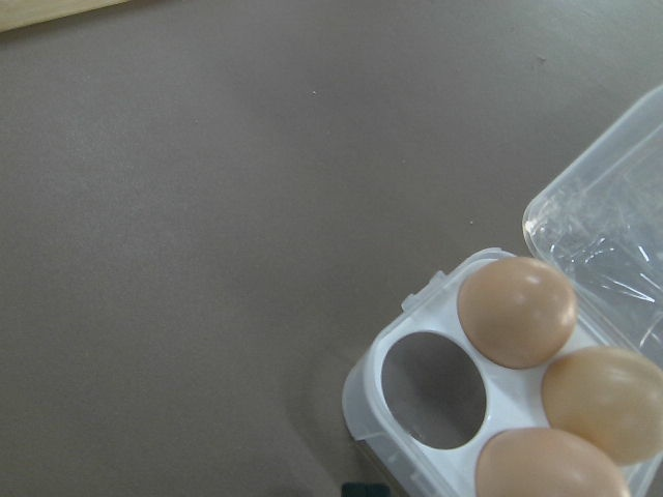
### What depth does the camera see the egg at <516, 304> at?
~6.7 inches.

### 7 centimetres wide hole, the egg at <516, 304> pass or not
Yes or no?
Yes.

